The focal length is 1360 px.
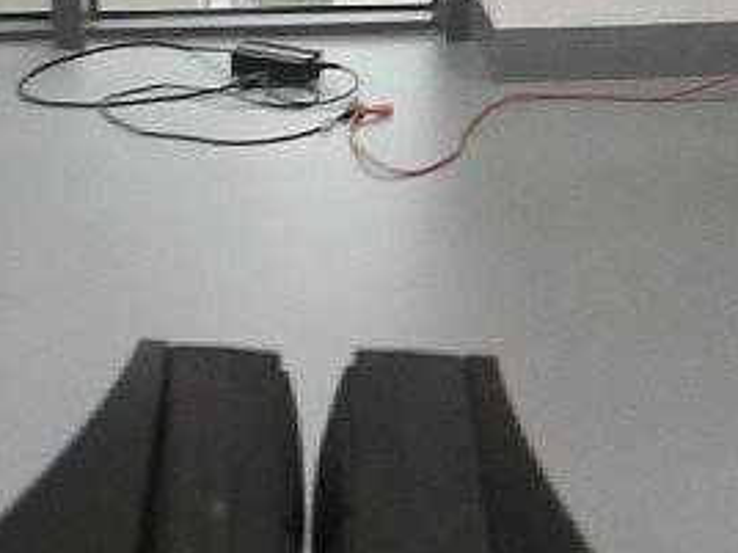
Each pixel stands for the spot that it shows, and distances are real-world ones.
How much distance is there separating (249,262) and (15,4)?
1.097 metres

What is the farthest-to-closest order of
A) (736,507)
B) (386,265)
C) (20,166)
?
(20,166) > (386,265) > (736,507)

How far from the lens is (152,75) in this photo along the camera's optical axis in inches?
101.47

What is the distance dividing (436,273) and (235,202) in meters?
0.373

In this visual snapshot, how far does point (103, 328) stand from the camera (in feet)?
6.014

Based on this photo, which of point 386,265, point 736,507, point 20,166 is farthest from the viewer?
point 20,166

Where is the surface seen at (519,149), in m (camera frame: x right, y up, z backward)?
(0.252, 0.214, -2.312)

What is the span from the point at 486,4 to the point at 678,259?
0.780 m

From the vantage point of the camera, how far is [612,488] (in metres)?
1.568

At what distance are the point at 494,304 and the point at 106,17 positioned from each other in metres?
1.249

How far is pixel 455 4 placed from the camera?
2.713m

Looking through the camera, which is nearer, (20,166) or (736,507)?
(736,507)

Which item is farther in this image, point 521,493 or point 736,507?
point 736,507

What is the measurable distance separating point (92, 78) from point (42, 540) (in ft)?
8.363

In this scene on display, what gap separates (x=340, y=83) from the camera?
8.383ft

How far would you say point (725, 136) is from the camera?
2.358 meters

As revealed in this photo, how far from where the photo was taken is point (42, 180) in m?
2.211

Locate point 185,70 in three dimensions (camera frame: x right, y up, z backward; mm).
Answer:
(-355, 399, -2603)

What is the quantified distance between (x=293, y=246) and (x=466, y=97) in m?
0.624

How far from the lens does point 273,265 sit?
197.5 centimetres

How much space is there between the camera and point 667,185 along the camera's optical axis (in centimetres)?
220.3

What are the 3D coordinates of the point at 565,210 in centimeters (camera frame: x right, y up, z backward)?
(30.2, 10.3, -212.6)
